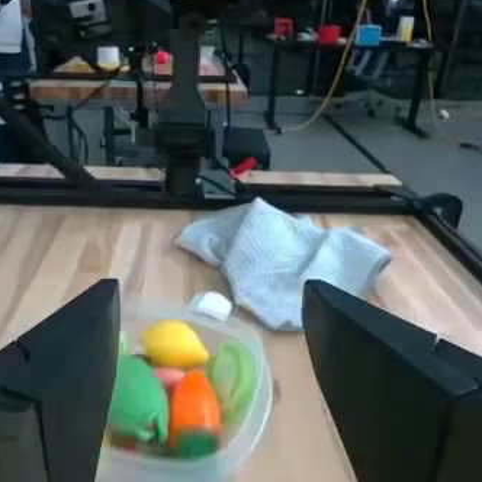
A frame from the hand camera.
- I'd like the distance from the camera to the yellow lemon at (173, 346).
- The yellow lemon at (173, 346) sits about 40.3 centimetres away.
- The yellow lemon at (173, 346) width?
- About 5.1 centimetres, judging by the image.
